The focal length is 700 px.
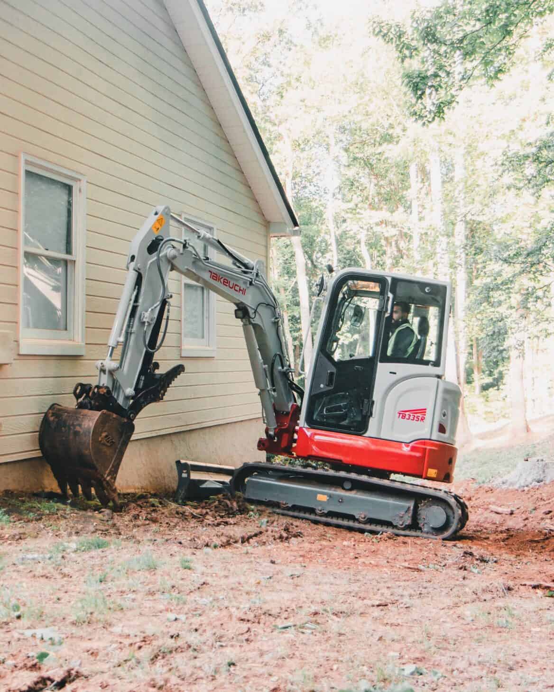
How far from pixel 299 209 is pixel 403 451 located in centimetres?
3056

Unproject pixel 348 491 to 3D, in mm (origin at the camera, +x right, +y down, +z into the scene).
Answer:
(877, 1785, 8562)

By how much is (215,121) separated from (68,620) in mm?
9343

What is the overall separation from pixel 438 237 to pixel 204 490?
18040mm

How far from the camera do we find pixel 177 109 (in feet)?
34.3

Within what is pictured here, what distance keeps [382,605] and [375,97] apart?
102ft

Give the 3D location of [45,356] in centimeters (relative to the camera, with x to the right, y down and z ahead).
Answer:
(-251, 11, 755)

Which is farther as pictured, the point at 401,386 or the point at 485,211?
the point at 485,211

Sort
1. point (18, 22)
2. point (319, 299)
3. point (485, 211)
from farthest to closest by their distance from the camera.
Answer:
point (485, 211)
point (319, 299)
point (18, 22)

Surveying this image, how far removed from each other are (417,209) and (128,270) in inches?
1009

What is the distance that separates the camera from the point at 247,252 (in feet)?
41.3

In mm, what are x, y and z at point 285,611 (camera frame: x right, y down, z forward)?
(53, 1616, 4246)

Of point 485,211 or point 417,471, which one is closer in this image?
point 417,471

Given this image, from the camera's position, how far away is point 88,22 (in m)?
8.52

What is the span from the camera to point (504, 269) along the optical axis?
56.8ft

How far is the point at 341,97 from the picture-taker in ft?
108

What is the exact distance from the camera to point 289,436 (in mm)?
9297

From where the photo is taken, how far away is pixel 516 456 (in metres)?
18.6

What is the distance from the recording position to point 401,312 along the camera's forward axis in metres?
8.41

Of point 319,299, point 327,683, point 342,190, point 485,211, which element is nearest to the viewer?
point 327,683

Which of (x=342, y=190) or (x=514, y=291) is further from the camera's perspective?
(x=342, y=190)

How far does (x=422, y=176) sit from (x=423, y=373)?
3027cm

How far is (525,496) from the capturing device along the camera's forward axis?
41.3ft
